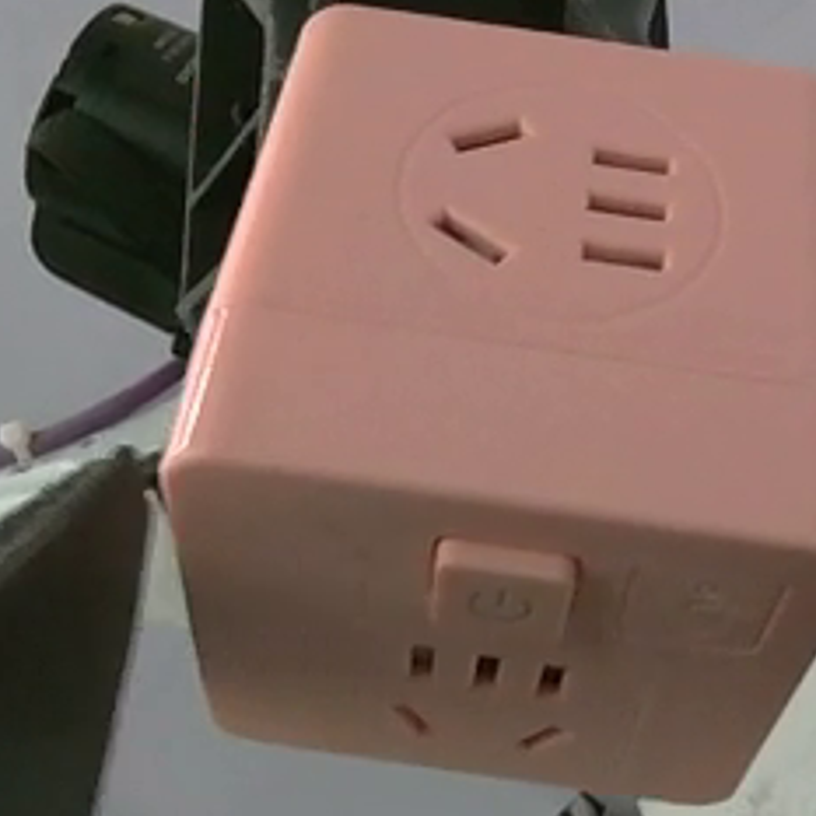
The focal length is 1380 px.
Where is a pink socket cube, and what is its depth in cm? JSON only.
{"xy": [516, 457], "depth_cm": 11.5}
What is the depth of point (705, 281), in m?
0.13
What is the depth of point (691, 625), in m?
0.12
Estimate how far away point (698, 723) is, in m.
0.14
